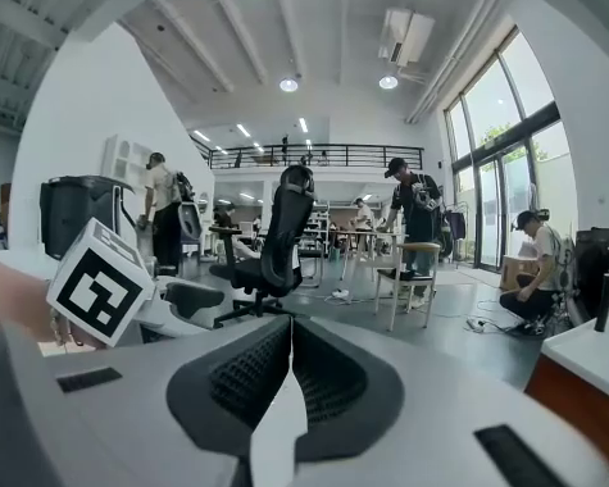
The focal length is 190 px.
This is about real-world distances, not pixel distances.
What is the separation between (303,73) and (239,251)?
5.958 m

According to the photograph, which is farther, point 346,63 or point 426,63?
point 346,63

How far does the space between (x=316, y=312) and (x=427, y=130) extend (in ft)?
22.151

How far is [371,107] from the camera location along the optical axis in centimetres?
551.2

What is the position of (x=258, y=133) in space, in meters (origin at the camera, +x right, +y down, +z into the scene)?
(-1.739, -4.124, 6.397)

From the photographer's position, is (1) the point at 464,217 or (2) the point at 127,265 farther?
(1) the point at 464,217

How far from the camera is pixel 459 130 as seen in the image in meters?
3.941

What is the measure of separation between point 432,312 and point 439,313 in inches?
2.60

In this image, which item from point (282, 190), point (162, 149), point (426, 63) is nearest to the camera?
point (282, 190)

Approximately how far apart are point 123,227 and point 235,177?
18.062 feet

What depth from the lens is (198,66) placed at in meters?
3.931

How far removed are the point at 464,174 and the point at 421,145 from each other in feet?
7.376

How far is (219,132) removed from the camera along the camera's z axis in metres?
6.266

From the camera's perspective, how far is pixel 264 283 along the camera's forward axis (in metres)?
1.262

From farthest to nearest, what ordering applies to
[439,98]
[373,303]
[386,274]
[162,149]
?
1. [439,98]
2. [162,149]
3. [373,303]
4. [386,274]

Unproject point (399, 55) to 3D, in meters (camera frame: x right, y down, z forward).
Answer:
(2.253, -4.156, 2.904)

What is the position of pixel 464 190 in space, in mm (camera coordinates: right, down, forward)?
(4243, -1266, 4127)

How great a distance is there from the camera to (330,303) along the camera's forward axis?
2024 millimetres

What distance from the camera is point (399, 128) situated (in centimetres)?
560.7

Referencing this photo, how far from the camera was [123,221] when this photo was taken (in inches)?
48.67

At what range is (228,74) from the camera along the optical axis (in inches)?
185.08

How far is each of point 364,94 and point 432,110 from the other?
2.382 m

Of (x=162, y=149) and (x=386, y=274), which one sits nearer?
(x=386, y=274)
